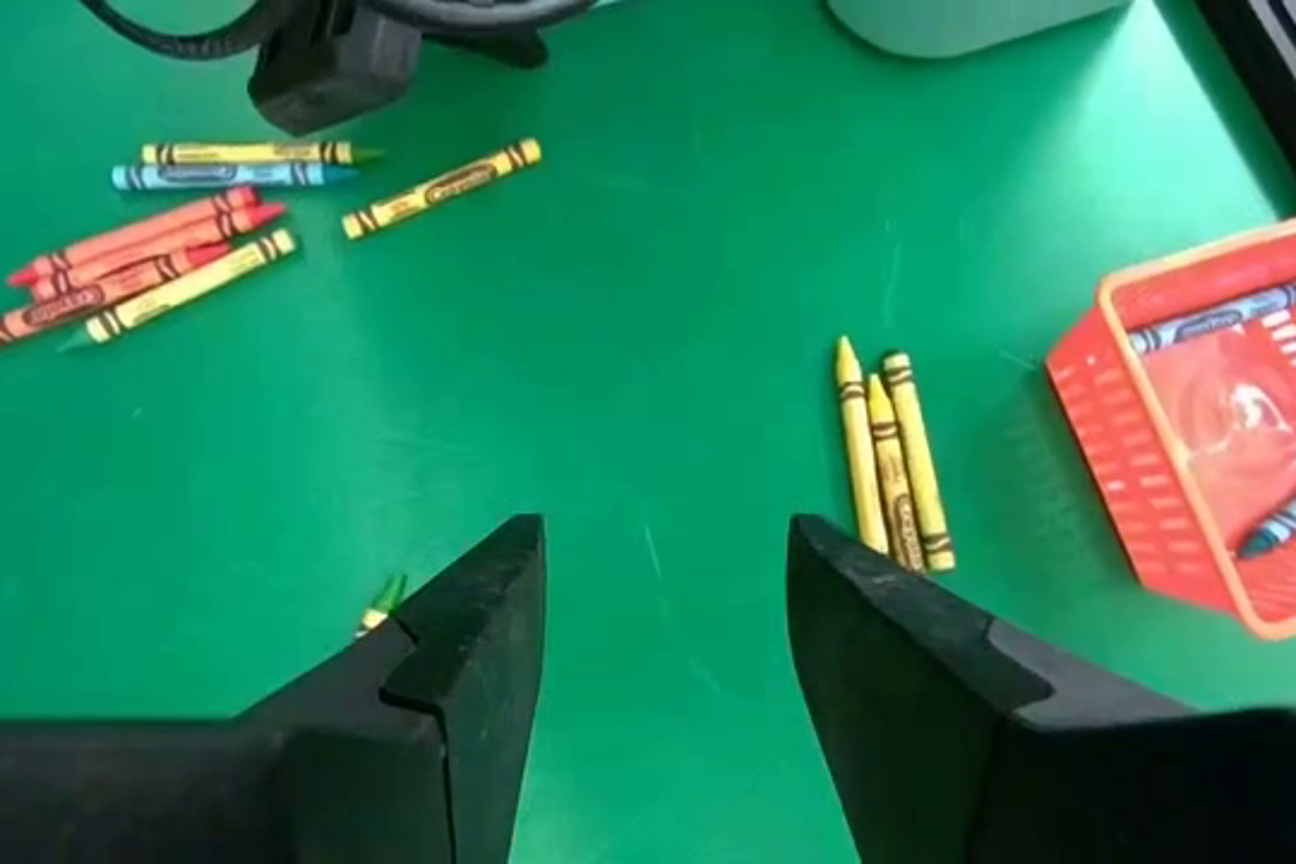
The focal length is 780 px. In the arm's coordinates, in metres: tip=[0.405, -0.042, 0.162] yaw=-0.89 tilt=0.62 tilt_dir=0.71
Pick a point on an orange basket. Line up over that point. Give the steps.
Orange basket: at (1222, 418)
Where the gripper would land: (647, 602)
Error right in the picture: about 0.211 m
Error up in the picture: about 0.066 m
Picture right, in the arm's axes = (cos(yaw), sin(yaw)) = (cos(-0.89), sin(-0.89)) = (0.629, -0.777)
Picture up, in the arm's axes = (-sin(yaw), cos(yaw)) = (0.777, 0.629)
Move = error right * picture right + error up * picture up = 0.211 * (0.629, -0.777) + 0.066 * (0.777, 0.629) = (0.184, -0.122) m
Target = tip + move = (0.405, -0.042) + (0.184, -0.122) = (0.589, -0.164) m
Length of the move = sqrt(0.184^2 + (-0.122)^2) = 0.221 m
Lined up before the move (within 0.02 m)? 0.221 >= 0.02, so no
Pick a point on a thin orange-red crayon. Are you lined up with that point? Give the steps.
Thin orange-red crayon: at (241, 219)
Where the gripper would land: (647, 602)
Error right in the picture: about -0.148 m
Error up in the picture: about 0.135 m
Picture right, in the arm's axes = (cos(yaw), sin(yaw)) = (cos(-0.89), sin(-0.89)) = (0.629, -0.777)
Picture up, in the arm's axes = (-sin(yaw), cos(yaw)) = (0.777, 0.629)
Move = error right * picture right + error up * picture up = -0.148 * (0.629, -0.777) + 0.135 * (0.777, 0.629) = (0.012, 0.200) m
Target = tip + move = (0.405, -0.042) + (0.012, 0.200) = (0.417, 0.158) m
Length of the move = sqrt(0.012^2 + 0.200^2) = 0.200 m
Lined up (within 0.02 m)? 0.200 >= 0.02, so no
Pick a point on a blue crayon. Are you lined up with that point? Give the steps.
Blue crayon: at (1287, 296)
Where the gripper would land: (647, 602)
Error right in the picture: about 0.239 m
Error up in the picture: about 0.111 m
Picture right, in the arm's axes = (cos(yaw), sin(yaw)) = (cos(-0.89), sin(-0.89)) = (0.629, -0.777)
Picture up, in the arm's axes = (-sin(yaw), cos(yaw)) = (0.777, 0.629)
Move = error right * picture right + error up * picture up = 0.239 * (0.629, -0.777) + 0.111 * (0.777, 0.629) = (0.237, -0.116) m
Target = tip + move = (0.405, -0.042) + (0.237, -0.116) = (0.642, -0.158) m
Length of the move = sqrt(0.237^2 + (-0.116)^2) = 0.264 m
Lined up (within 0.02 m)? 0.264 >= 0.02, so no
